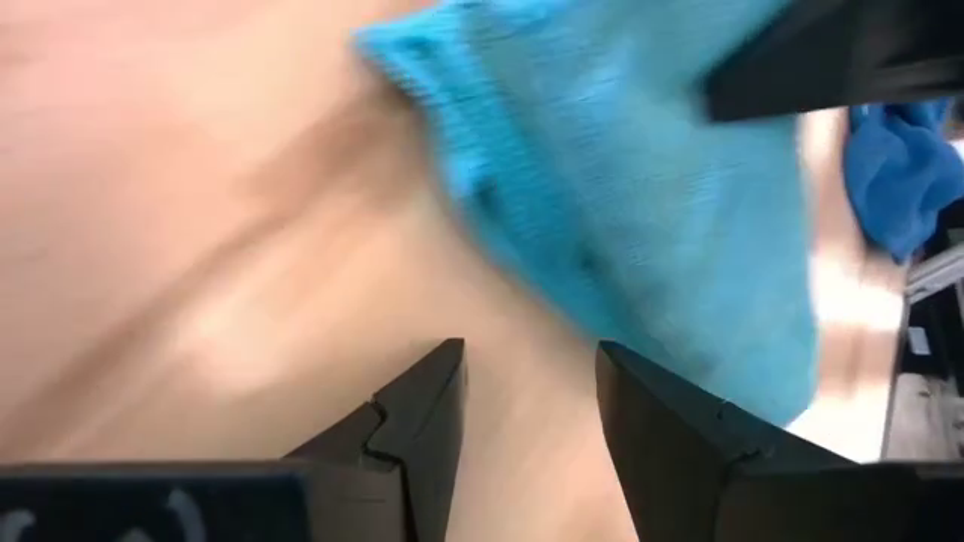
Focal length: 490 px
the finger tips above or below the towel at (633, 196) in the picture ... below
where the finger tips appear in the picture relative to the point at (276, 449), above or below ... above
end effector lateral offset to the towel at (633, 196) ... 0.02 m to the right
